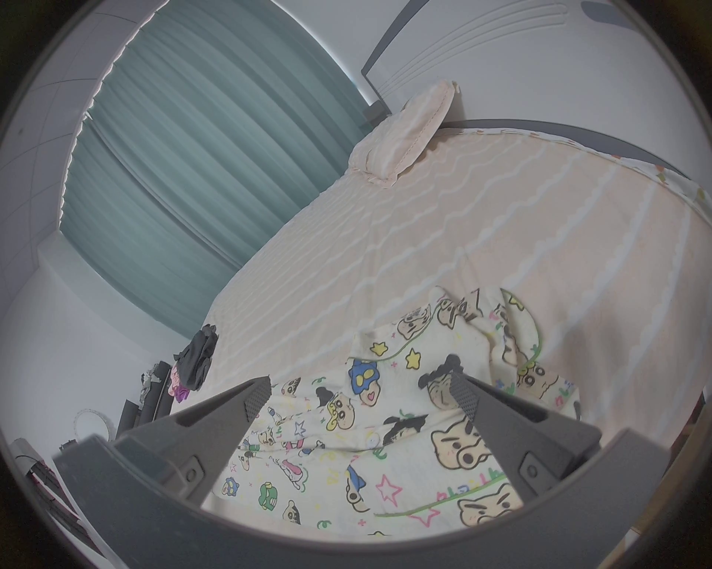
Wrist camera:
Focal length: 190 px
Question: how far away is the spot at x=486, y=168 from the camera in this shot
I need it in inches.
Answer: 11.9 inches

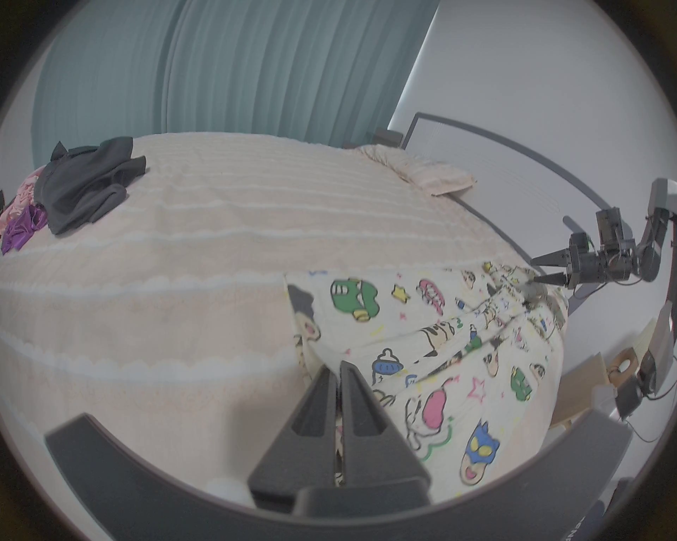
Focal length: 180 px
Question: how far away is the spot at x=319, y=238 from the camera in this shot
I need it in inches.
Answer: 9.3 inches

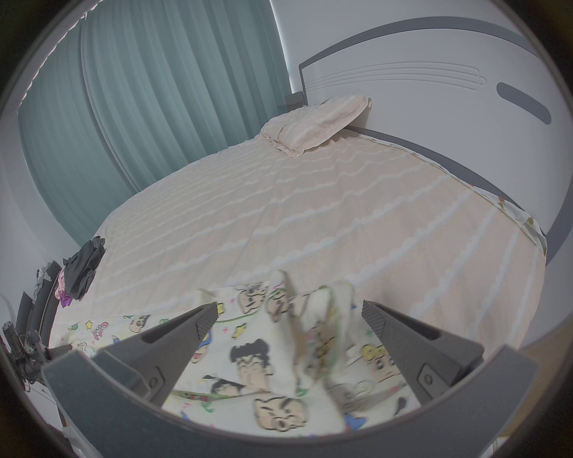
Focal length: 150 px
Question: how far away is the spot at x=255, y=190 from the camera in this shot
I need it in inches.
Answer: 16.0 inches

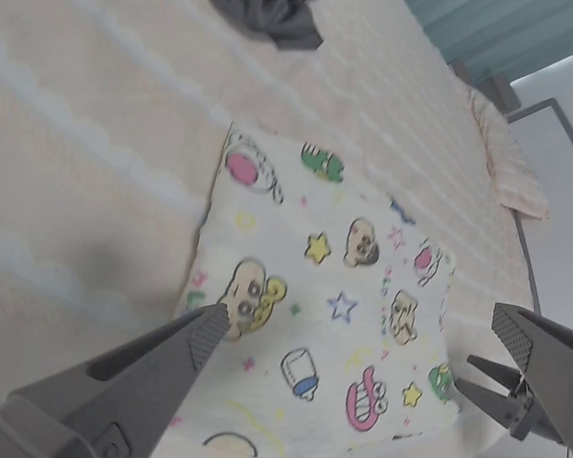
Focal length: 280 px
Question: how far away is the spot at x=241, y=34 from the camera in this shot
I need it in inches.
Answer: 9.5 inches

